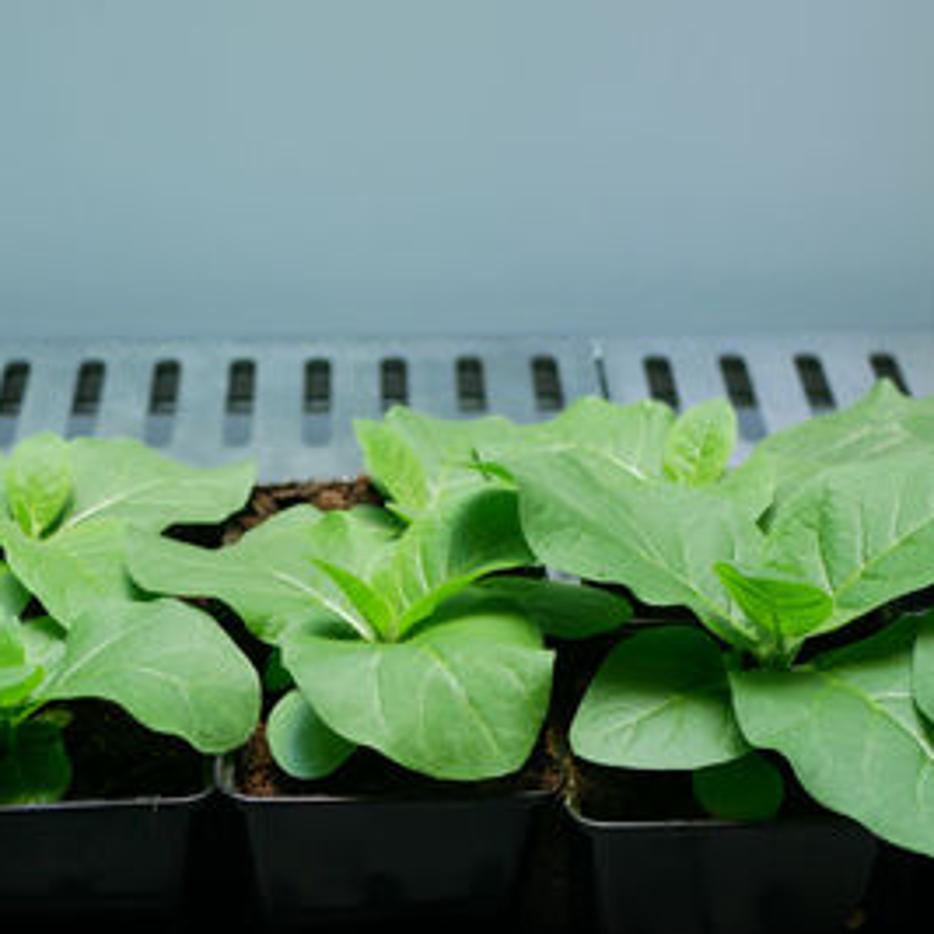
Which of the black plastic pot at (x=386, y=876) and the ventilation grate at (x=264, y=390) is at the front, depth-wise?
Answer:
the black plastic pot
